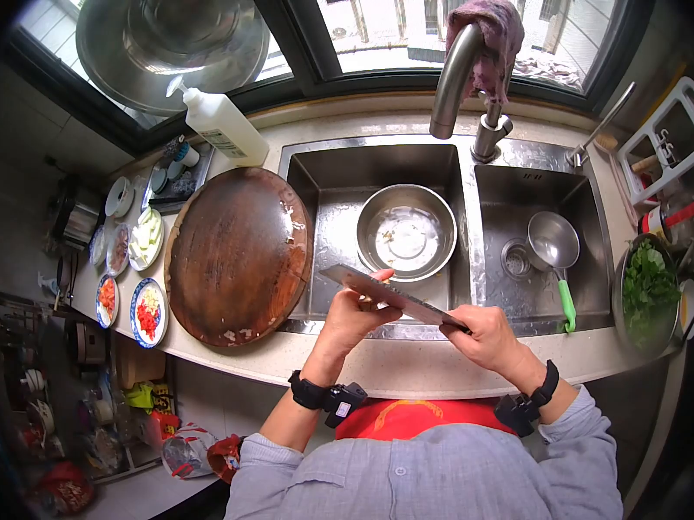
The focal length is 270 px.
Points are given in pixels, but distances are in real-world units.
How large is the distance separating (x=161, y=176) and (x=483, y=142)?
867 millimetres

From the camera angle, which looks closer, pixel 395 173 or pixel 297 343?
pixel 297 343

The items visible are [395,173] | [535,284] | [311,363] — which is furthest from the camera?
[395,173]

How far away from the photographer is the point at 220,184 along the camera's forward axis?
54.2 centimetres

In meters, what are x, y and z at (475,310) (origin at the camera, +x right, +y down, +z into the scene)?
(0.156, 0.062, 0.295)

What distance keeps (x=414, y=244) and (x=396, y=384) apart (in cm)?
35.1

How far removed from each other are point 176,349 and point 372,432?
0.496 m

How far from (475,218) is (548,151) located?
0.916ft

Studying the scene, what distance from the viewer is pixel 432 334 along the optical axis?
1.368 feet

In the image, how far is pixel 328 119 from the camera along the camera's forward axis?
0.565 metres

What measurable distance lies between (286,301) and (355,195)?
0.394 meters

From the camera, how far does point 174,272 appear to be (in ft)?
1.716

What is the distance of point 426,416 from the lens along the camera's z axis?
12.64 inches

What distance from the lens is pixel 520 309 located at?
0.542 metres

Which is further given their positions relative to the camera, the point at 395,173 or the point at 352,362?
the point at 395,173

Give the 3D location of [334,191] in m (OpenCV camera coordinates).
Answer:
(-0.035, -0.191, 0.727)

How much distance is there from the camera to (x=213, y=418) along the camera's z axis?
4.429ft

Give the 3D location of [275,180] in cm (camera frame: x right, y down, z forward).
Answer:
(-14.4, -16.0, 50.7)

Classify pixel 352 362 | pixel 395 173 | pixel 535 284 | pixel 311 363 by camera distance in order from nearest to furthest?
1. pixel 311 363
2. pixel 352 362
3. pixel 535 284
4. pixel 395 173

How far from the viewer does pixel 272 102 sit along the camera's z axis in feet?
1.862

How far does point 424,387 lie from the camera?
1.304ft

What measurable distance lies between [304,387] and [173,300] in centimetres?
39.9

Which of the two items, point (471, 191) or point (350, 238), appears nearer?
point (471, 191)
